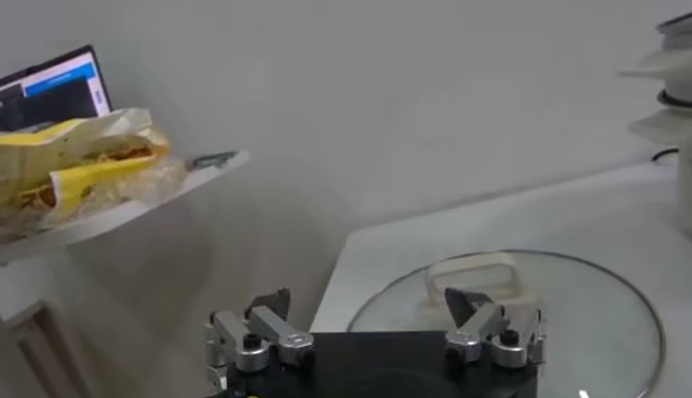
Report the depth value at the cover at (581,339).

Somewhere near 12.6 inches.

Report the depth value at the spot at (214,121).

Somewhere near 29.9 inches.

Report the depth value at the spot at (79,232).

Somewhere near 13.4 inches.

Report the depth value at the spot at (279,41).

Somewhere near 27.3 inches.

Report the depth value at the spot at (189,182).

Somewhere near 18.3 inches.

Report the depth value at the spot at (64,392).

Somewhere near 39.8 inches.

